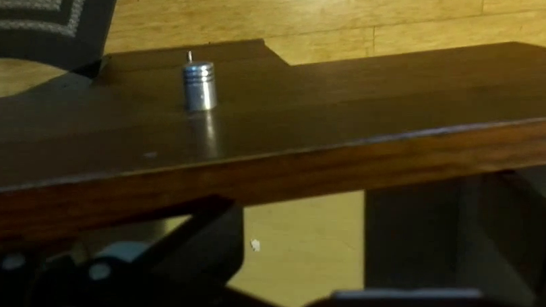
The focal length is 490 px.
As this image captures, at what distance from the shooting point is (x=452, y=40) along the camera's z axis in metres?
1.295

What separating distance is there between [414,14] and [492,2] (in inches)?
8.32

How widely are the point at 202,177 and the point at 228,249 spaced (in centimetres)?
2.1

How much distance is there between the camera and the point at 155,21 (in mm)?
1137

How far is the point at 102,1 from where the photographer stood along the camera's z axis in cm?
108.8

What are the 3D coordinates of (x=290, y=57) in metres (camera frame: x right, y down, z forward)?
(0.042, -0.242, 1.231)

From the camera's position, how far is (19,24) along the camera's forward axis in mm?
1026

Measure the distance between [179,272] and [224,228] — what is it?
2.0 centimetres

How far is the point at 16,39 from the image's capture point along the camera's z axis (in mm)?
1053

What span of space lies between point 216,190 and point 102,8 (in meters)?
1.086

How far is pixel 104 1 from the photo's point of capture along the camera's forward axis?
1.090m

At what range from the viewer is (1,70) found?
3.667ft

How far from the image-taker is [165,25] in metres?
1.146

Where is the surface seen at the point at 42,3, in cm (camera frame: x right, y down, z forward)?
(-49.0, -31.9, 101.8)

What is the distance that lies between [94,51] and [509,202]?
44.66 inches

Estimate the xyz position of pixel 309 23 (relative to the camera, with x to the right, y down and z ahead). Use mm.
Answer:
(90, -320, 1211)

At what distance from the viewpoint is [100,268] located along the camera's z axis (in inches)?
4.06

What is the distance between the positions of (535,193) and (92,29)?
1.131 meters
